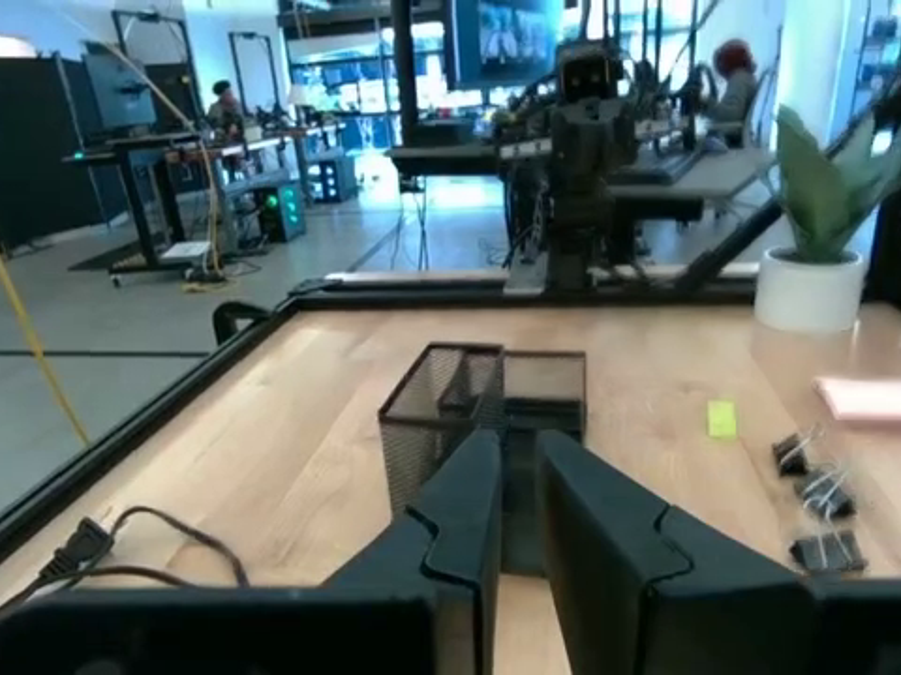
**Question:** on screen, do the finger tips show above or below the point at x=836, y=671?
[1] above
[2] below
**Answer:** [1]

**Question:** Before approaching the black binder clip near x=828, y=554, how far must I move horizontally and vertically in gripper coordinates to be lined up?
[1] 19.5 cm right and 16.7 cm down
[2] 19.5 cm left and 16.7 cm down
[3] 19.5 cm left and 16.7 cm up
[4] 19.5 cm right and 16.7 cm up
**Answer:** [1]

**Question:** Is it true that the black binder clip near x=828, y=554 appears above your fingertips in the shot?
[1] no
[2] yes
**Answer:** [1]

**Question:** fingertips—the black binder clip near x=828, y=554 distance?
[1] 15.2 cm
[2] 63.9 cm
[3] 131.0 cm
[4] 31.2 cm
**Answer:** [4]

